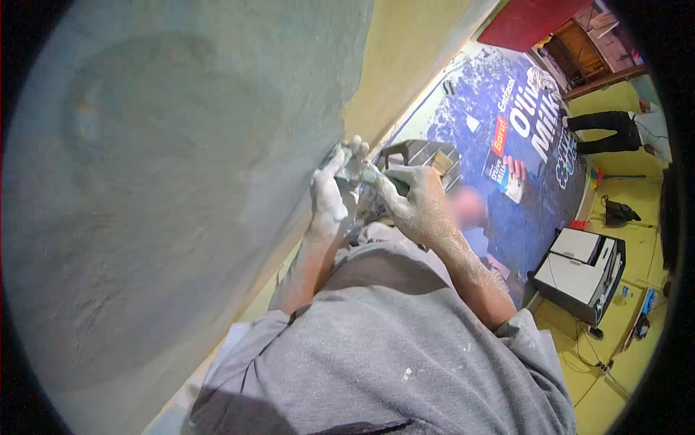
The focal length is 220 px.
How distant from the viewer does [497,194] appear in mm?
1334

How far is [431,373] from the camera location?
144 mm

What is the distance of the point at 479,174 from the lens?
1.327 m

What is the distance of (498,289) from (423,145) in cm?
79.6

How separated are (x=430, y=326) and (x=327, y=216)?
0.203 meters

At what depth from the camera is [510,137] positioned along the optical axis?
4.266 ft

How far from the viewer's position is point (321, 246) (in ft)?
1.108

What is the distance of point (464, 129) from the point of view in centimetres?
130.6

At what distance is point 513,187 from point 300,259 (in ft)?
5.791

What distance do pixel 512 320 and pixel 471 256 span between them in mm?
123

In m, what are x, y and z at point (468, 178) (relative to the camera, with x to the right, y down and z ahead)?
(0.893, -0.281, 1.335)

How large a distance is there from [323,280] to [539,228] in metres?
2.034

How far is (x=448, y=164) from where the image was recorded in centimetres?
87.9

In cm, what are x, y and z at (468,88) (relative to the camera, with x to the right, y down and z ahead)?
(99.9, -101.1, 127.4)

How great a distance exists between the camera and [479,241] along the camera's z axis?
1305 mm

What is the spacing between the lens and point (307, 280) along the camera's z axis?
0.347 meters

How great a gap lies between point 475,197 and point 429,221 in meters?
1.436

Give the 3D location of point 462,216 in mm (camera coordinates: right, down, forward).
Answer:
(841, -19, 1360)
